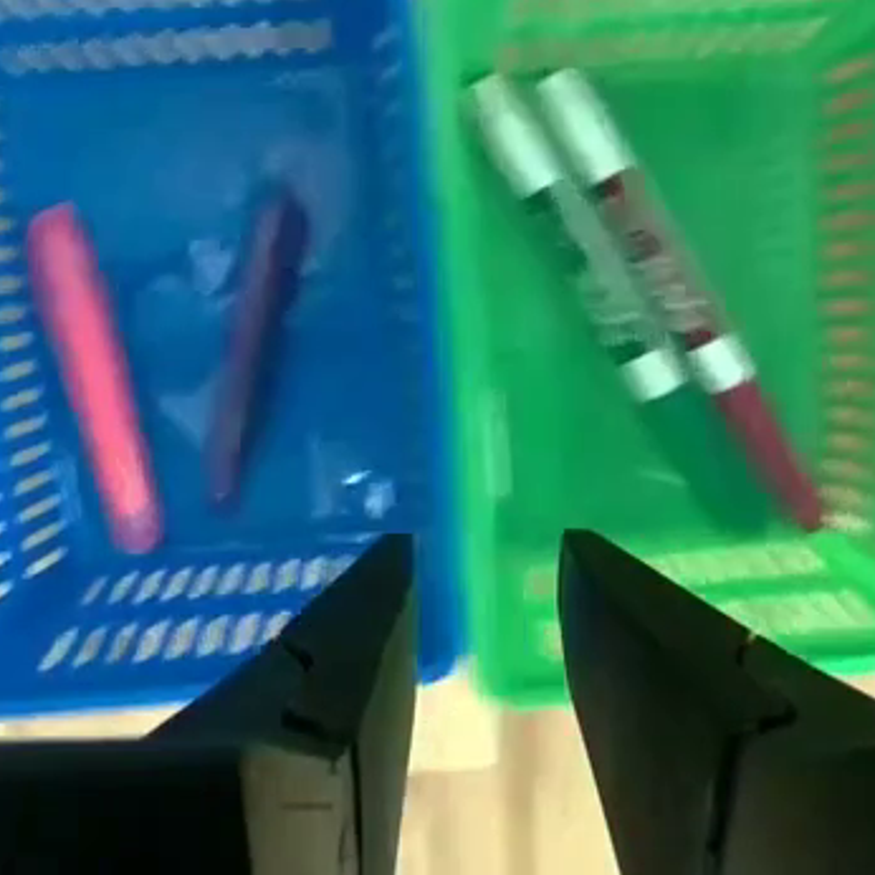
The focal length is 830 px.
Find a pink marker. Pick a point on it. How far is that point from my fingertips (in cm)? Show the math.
Where the fingertips would meet: pixel (493, 567), depth: about 10.9 cm
Pink marker: pixel (89, 370), depth: about 20.5 cm
Ahead = object depth - fingertip depth = 20.5 - 10.9 = 9.6 cm
Right of the fingertips: about -9.1 cm
Down from the fingertips: about -3.2 cm
Distance = sqrt(ahead^2 + right^2 + down^2) = sqrt(9.6^2 + (-9.1)^2 + (-3.2)^2) = 13.6 cm
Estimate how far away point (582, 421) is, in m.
0.221
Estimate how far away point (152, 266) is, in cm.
20.9
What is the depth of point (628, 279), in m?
0.200
